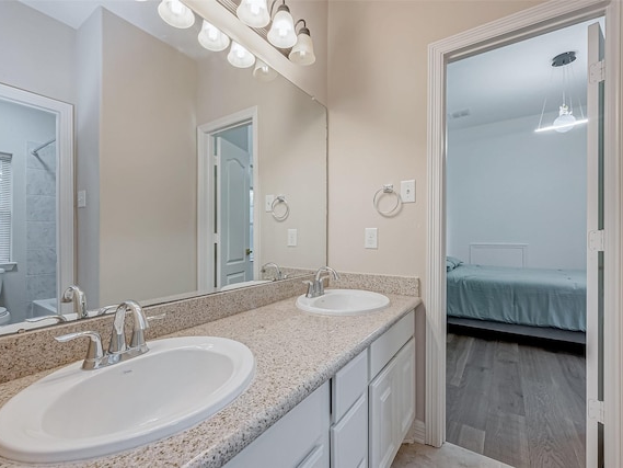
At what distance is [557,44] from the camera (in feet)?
8.62

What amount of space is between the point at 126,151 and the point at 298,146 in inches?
39.9

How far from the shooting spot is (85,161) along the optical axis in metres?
0.86

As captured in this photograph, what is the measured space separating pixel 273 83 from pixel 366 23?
74 centimetres

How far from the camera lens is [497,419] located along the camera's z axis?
1766mm

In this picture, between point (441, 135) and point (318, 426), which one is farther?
point (441, 135)

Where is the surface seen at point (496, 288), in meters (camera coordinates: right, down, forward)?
(1.90, 0.56, 3.05)

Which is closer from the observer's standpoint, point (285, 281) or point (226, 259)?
point (226, 259)

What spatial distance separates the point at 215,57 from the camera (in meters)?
1.23

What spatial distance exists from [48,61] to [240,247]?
890 mm

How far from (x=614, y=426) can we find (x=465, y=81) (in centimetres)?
326

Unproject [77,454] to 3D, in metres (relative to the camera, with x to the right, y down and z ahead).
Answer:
(-0.35, 0.33, 0.44)

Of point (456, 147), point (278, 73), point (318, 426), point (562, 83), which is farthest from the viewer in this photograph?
point (456, 147)

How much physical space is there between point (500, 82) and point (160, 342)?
13.5 feet

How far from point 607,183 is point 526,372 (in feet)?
5.87

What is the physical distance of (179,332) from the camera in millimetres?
1017

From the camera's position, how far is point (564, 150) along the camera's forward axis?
4.15m

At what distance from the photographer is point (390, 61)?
5.55ft

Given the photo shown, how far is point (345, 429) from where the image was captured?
0.91m

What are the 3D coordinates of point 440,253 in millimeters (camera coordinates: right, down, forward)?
(662, 101, 1521)

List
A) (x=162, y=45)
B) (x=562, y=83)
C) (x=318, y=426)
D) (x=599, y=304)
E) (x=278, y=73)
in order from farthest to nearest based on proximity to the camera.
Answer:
(x=562, y=83) → (x=278, y=73) → (x=599, y=304) → (x=162, y=45) → (x=318, y=426)

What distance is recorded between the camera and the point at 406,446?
5.07ft

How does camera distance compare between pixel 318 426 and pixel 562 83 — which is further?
pixel 562 83
